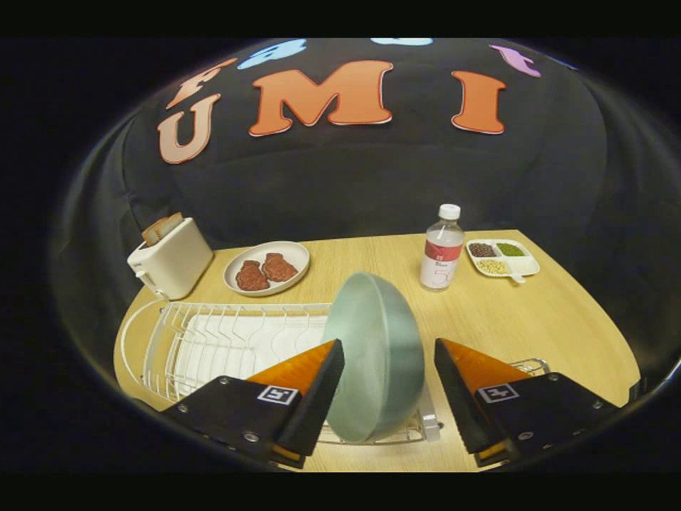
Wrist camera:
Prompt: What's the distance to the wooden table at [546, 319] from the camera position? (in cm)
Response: 26.6

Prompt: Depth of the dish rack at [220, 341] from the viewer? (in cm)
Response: 33.5

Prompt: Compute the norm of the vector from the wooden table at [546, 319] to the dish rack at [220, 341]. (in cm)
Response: 56.6

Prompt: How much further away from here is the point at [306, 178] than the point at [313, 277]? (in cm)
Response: 10.8

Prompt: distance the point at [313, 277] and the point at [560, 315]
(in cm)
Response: 49.6

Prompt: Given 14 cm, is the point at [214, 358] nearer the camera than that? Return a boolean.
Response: False

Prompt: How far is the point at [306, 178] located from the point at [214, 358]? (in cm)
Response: 51.3

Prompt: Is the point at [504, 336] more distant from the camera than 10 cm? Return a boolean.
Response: True

